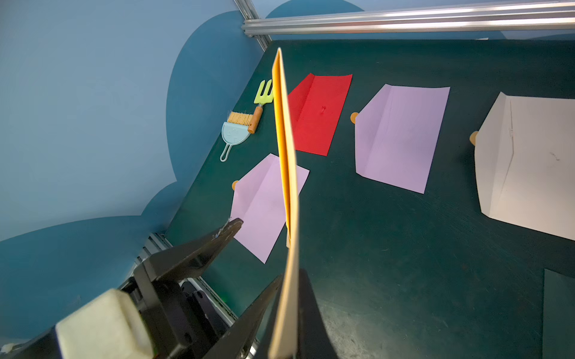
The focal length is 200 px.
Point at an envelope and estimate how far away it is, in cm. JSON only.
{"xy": [524, 140], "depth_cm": 34.1}
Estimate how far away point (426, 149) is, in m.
0.398
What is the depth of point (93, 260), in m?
0.528
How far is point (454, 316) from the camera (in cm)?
30.2
